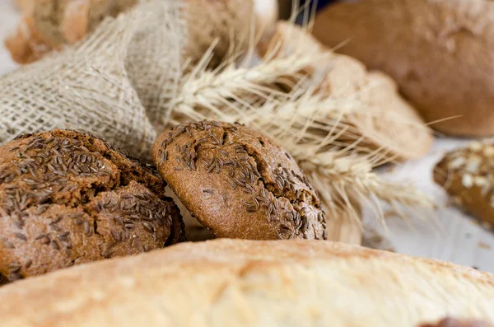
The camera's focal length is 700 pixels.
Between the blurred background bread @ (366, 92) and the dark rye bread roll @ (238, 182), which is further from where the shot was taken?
the blurred background bread
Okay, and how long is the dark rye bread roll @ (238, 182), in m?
approximately 0.078 m
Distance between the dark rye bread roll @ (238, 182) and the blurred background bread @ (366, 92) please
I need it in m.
approximately 0.175 m
